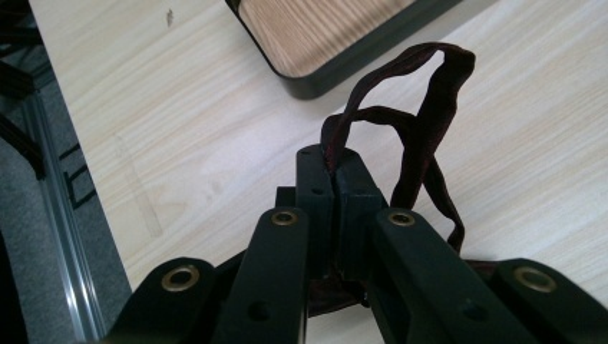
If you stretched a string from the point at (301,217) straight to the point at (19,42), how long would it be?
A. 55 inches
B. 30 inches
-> A.
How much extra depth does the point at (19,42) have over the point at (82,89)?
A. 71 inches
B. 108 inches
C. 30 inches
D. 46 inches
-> C.
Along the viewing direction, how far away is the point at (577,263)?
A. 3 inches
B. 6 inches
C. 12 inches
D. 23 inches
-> B.
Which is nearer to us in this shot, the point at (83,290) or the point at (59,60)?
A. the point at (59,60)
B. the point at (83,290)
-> A.
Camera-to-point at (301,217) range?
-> 3 inches
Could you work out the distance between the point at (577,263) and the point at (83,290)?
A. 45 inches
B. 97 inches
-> A.
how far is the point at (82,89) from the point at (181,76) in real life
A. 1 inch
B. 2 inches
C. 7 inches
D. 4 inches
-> D.
